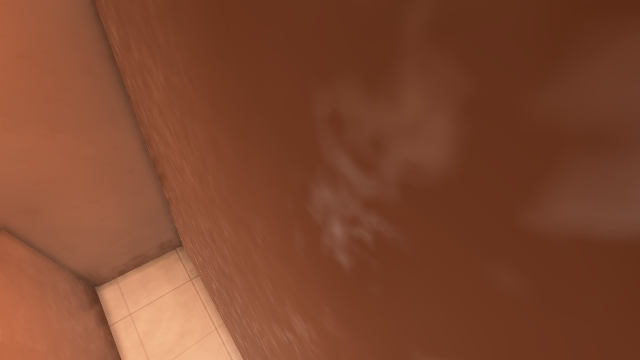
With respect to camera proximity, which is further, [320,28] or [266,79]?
[266,79]

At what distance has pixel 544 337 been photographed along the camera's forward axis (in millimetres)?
94

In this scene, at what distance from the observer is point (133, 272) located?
162.6 cm

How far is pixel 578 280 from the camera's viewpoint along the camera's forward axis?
0.260ft

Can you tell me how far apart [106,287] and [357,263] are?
199.0cm

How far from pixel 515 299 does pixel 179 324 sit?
6.217 ft

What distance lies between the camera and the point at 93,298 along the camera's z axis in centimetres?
141.5

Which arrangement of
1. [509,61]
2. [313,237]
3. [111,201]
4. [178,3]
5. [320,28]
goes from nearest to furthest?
[509,61] → [320,28] → [313,237] → [178,3] → [111,201]

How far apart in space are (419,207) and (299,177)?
3.73 inches

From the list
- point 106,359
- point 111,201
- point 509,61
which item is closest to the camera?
point 509,61

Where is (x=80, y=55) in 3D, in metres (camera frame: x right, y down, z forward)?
(-0.636, -0.330, 0.679)

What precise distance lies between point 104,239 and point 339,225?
1554 millimetres

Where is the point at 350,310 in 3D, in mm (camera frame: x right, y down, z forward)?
(25, 105, 206)

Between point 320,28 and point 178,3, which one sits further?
point 178,3

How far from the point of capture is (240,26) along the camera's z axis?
0.559ft

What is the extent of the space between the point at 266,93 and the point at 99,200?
4.141 ft

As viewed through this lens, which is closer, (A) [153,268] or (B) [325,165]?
(B) [325,165]

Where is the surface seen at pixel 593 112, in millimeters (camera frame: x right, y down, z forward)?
(68, -17, 64)

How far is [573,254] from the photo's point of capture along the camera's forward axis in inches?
3.06

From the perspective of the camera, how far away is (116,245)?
135.3 cm

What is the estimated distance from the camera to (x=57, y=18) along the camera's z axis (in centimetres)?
60.2

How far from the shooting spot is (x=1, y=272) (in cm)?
78.5

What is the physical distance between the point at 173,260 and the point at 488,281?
200.4 cm
